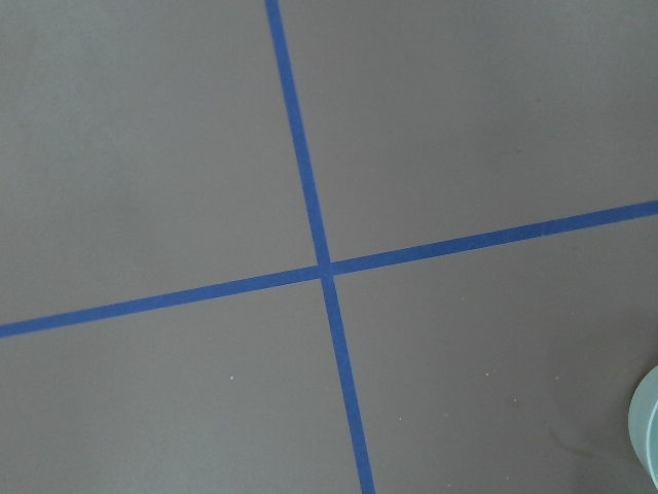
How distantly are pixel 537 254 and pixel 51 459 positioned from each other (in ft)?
1.384

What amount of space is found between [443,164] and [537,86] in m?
0.088

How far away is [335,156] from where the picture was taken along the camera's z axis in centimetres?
36.7

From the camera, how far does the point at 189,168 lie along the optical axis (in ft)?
1.237

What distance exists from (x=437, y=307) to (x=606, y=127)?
0.181 meters

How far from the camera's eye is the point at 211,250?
37.7cm

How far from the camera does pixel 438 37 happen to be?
14.13 inches

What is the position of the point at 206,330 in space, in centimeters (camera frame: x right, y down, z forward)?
(-9.8, 6.5, 37.9)

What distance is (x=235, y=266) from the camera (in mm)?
376

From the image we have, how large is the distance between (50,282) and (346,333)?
9.65 inches

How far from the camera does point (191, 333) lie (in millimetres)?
380

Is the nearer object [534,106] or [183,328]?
[534,106]

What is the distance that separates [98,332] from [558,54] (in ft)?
1.367

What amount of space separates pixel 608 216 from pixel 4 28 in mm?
498

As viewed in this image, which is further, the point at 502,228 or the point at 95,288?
the point at 95,288

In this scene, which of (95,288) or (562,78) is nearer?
(562,78)

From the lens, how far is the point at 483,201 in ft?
1.178

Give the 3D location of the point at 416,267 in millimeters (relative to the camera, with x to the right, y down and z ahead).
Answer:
(67, 14, 364)

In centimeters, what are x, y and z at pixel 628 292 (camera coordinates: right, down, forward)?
(22.1, 3.2, 35.1)

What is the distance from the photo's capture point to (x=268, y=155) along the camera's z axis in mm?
372

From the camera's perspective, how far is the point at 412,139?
362 mm
